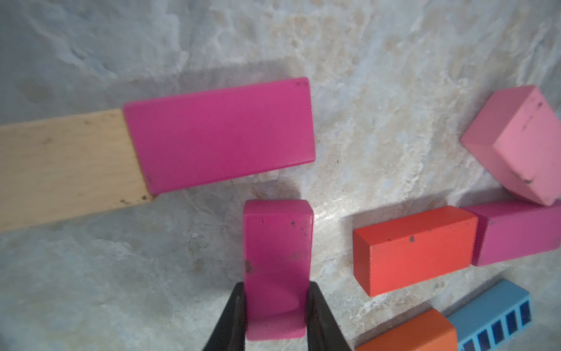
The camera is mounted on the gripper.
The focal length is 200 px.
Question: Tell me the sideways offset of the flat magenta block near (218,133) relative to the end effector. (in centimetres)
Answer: 2cm to the left

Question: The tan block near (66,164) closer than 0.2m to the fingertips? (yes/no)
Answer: yes

